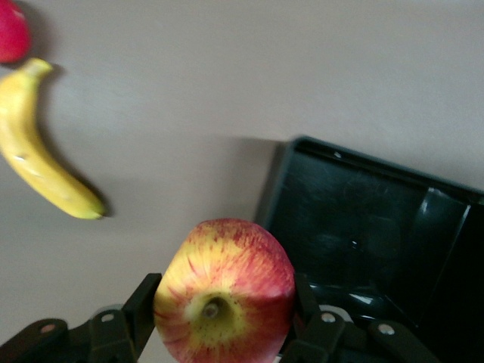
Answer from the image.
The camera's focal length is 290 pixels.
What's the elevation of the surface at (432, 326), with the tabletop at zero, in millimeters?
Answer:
21
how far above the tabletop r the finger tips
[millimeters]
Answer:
231
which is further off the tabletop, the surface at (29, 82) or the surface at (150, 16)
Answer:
surface at (29, 82)
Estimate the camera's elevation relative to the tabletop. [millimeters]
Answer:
380
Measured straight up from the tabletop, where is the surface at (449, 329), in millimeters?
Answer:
43
